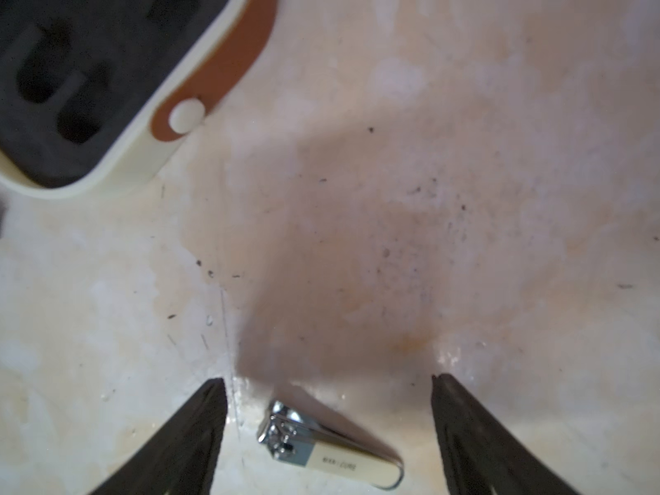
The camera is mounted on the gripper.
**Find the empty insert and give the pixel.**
column 34, row 86

